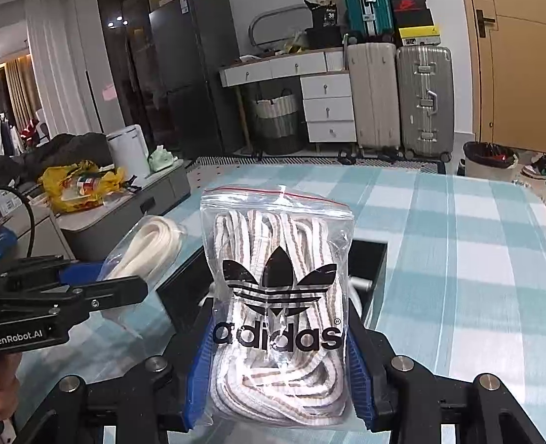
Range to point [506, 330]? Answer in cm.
22.2 cm or so.
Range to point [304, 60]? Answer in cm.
190.2 cm or so.
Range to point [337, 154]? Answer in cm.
215.7 cm or so.
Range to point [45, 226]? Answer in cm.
70.0 cm or so.
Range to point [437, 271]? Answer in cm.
32.1 cm or so.
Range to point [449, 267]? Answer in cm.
32.4 cm or so.
